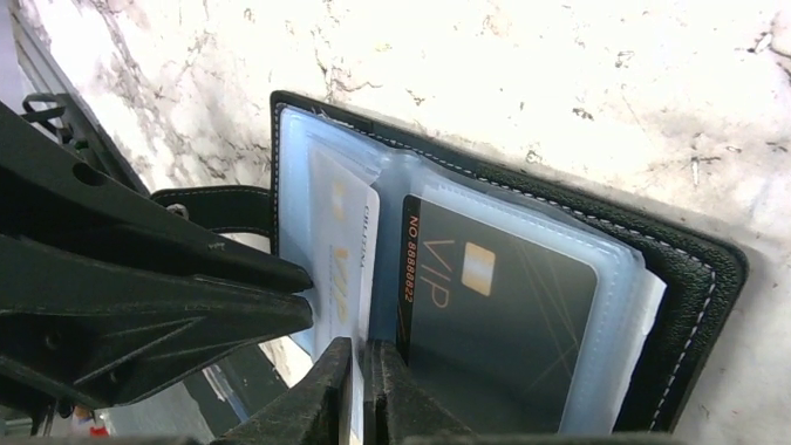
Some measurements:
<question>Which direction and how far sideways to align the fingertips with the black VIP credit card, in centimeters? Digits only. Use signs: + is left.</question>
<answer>-3.3</answer>
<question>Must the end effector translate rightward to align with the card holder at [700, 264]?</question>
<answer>yes</answer>
